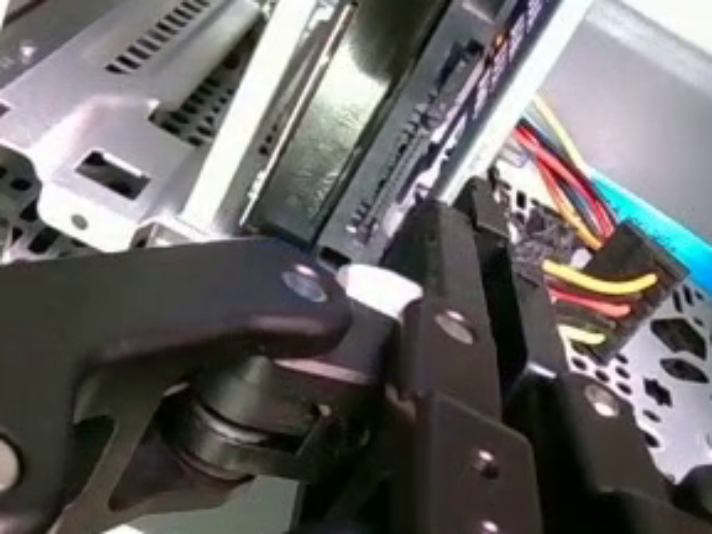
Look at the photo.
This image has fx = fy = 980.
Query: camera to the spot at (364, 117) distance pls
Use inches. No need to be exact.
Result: 6 inches.
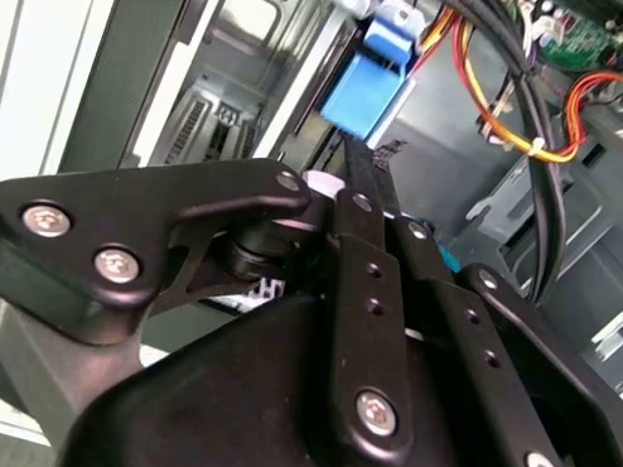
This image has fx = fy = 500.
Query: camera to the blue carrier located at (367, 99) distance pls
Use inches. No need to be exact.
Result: 7 inches.
